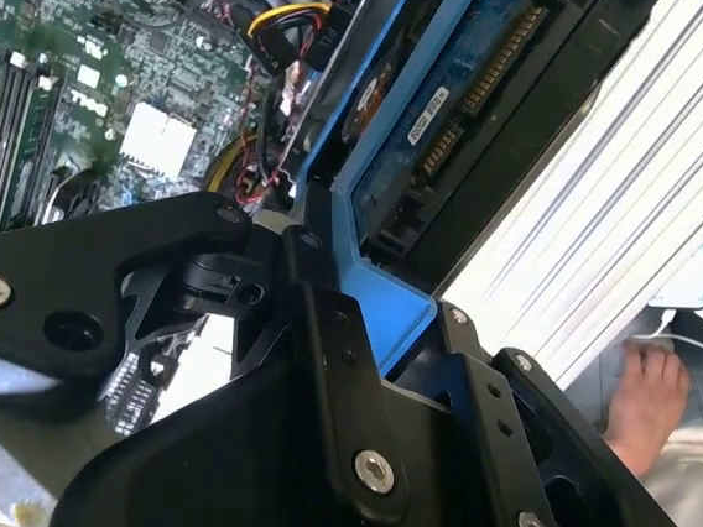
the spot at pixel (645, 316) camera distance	628 millimetres.
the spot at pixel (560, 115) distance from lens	109 millimetres.
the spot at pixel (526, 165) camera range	114 millimetres.
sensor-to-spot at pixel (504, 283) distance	445 millimetres.
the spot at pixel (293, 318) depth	89 millimetres.
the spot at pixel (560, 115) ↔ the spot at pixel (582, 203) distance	333 millimetres.
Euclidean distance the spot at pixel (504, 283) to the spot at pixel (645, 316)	303 millimetres.
